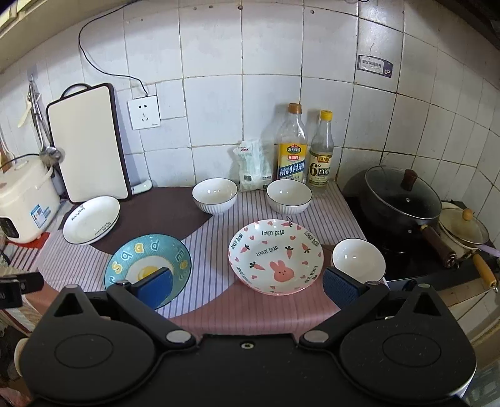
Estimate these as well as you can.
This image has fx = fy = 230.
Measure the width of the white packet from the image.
9.0 centimetres
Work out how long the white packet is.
13.5 centimetres
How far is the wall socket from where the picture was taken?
55.1 centimetres
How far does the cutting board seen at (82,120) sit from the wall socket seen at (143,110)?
19.8 centimetres
